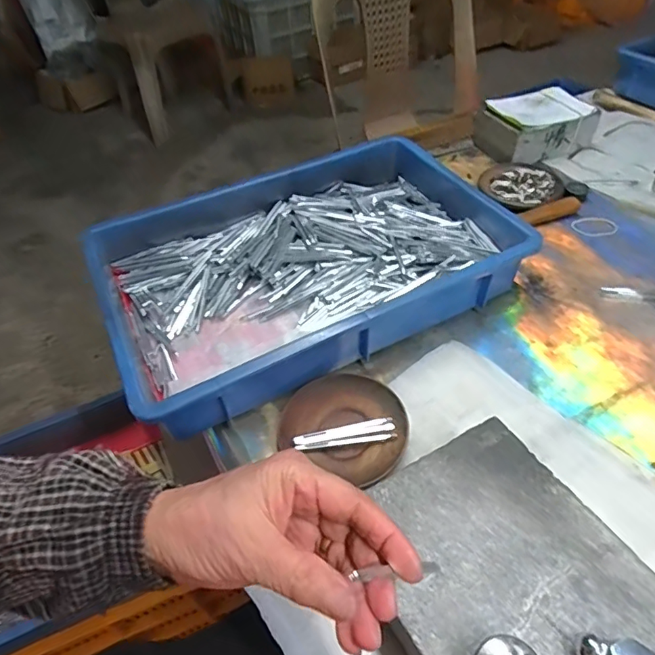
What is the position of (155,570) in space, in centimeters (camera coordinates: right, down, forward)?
(-8.6, 12.1, 25.0)

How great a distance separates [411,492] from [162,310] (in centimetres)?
34.5

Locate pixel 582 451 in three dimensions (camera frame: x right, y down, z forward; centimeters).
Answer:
(21.6, 10.5, 42.6)

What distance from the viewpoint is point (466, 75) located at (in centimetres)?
108.9

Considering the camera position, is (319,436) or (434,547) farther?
(319,436)

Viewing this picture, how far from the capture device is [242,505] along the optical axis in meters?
0.242

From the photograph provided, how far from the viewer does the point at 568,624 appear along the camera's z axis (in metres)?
0.301

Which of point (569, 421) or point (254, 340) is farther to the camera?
point (254, 340)

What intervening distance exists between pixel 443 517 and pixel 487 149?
23.09 inches

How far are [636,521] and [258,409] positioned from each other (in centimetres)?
32.9

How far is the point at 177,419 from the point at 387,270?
0.271 m

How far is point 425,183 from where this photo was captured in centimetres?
65.1

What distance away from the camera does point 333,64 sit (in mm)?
1960

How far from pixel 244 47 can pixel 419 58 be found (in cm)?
79.0

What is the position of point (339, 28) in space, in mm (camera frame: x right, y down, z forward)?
(43, -1092, 1836)

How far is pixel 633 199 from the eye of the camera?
677mm

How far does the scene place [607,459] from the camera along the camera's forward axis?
421 millimetres

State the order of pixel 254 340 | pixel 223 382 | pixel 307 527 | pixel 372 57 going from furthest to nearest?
pixel 372 57 > pixel 254 340 > pixel 223 382 > pixel 307 527

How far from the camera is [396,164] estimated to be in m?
0.686

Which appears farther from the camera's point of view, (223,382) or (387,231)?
(387,231)

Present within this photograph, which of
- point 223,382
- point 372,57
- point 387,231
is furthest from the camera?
point 372,57

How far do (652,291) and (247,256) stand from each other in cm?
46.2

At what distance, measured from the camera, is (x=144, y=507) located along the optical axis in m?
0.251
